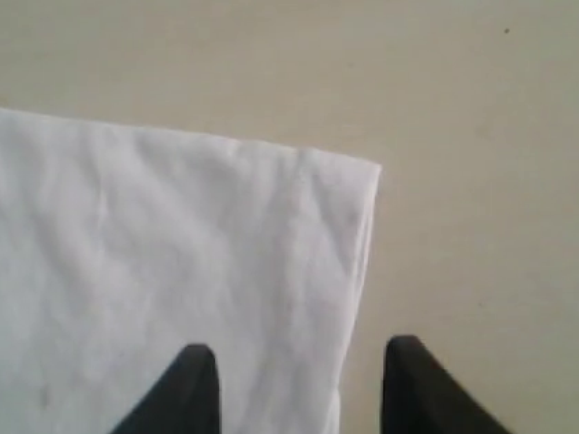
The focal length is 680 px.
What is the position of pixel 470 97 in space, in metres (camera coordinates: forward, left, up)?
(0.181, -0.048, 0.032)

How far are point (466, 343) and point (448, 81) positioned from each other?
0.069 m

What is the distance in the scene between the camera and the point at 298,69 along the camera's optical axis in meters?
0.194

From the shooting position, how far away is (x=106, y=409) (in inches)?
7.60

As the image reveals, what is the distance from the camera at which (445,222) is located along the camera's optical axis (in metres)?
0.178

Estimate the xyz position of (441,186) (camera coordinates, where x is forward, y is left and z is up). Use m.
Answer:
(0.180, -0.040, 0.008)

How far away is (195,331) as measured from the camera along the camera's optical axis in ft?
0.617

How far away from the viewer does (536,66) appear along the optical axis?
0.178 metres

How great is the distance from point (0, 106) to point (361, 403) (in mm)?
143

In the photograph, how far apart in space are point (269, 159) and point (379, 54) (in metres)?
0.042

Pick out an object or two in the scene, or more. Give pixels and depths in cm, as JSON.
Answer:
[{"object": "shirt", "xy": [65, 265], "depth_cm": 20.3}]

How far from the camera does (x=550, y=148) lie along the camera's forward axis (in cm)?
17.5

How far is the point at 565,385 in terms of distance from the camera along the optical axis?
166 millimetres

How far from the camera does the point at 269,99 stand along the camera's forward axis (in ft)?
0.638
